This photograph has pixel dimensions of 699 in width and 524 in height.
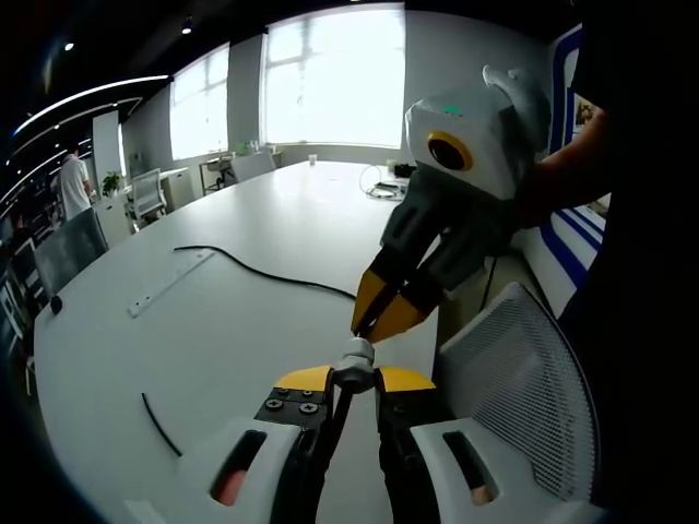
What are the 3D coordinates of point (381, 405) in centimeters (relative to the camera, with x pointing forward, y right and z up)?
(7.8, 1.1, -5.5)

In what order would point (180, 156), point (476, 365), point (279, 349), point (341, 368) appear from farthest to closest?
point (180, 156) → point (279, 349) → point (476, 365) → point (341, 368)

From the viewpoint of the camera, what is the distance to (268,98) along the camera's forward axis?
2.38 m

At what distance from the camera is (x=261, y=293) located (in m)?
0.43

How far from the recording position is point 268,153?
1.64 meters

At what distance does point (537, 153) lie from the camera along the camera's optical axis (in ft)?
0.30

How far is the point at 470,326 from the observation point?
0.917 ft

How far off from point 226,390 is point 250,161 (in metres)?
1.66

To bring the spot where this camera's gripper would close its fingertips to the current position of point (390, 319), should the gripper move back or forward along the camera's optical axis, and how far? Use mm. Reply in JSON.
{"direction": "forward", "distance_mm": 36}

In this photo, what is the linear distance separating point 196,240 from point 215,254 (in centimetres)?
15.9

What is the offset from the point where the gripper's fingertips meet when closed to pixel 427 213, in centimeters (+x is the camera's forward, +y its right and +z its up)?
(3.9, 4.9, 9.5)

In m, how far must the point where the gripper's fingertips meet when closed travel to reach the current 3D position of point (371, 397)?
0.19

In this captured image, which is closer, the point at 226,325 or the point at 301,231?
the point at 226,325

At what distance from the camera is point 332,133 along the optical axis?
2.39 metres

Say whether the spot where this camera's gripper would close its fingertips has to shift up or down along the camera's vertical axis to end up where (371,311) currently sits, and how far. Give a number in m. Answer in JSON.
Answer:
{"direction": "up", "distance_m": 0.025}

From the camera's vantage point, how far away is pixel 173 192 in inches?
100.07

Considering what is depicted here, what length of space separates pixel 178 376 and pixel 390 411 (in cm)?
35.6

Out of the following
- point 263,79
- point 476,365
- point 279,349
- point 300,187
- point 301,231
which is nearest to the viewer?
point 476,365

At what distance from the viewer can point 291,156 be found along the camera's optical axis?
2.59m

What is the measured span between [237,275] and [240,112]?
10.812 feet

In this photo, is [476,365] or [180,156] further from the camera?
[180,156]

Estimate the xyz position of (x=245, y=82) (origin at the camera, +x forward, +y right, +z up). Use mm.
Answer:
(2260, -1543, 2606)

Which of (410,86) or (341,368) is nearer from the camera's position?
(341,368)

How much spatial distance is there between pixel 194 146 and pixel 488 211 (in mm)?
4699

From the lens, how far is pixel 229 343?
1.063 ft

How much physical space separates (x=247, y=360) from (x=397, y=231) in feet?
0.95

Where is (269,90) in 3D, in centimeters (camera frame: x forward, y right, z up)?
(231.3, -113.4, 236.1)
